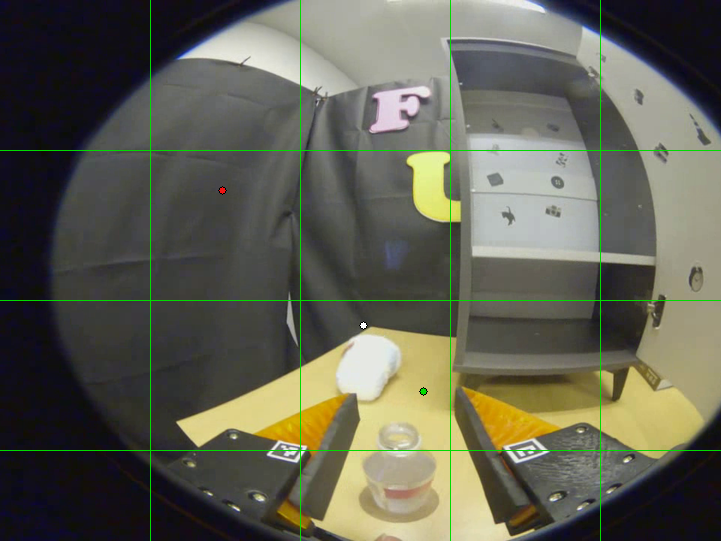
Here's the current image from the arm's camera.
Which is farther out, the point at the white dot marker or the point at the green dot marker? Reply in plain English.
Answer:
The point at the white dot marker sits farther back.
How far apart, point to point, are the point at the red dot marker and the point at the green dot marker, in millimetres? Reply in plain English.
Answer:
Straight line: 986 millimetres.
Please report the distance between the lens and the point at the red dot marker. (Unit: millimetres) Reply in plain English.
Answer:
It's about 770 millimetres away.
